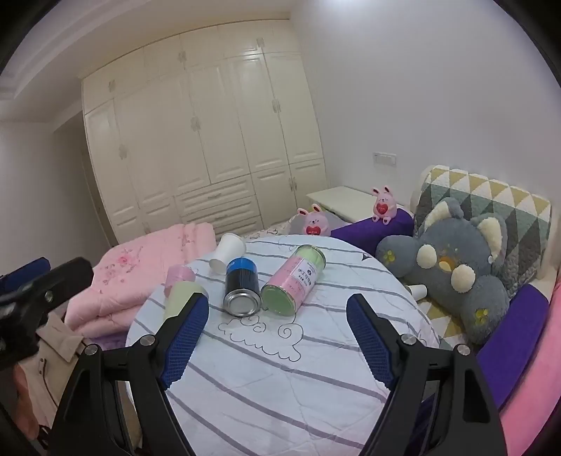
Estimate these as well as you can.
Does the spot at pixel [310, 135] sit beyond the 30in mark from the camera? yes
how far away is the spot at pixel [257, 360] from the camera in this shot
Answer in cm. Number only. 27
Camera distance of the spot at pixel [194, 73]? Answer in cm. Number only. 150
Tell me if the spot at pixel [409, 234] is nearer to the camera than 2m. yes
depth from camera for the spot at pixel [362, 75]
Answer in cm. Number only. 108
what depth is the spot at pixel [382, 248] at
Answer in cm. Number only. 82
